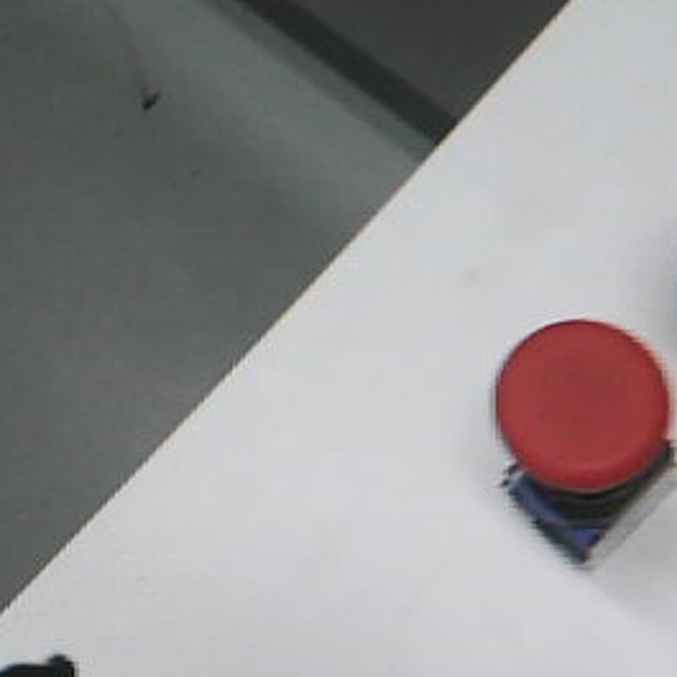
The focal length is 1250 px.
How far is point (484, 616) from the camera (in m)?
0.325
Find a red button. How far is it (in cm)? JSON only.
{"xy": [586, 404], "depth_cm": 26.1}
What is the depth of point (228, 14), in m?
1.295
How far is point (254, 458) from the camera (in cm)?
34.5
